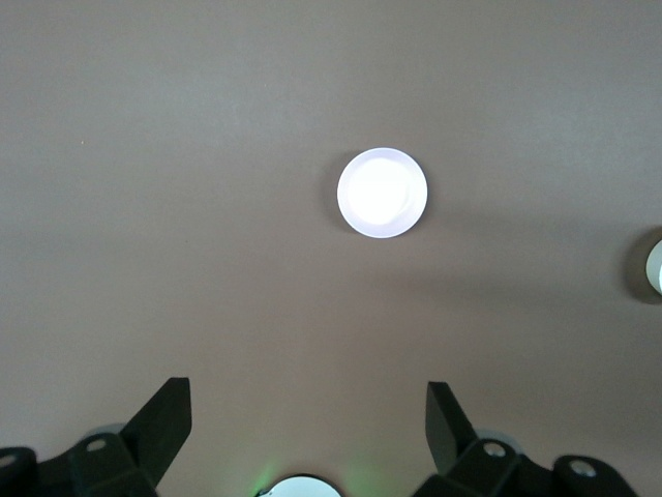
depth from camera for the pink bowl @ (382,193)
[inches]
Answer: 22.8 in
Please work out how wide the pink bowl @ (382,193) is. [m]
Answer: 0.125 m
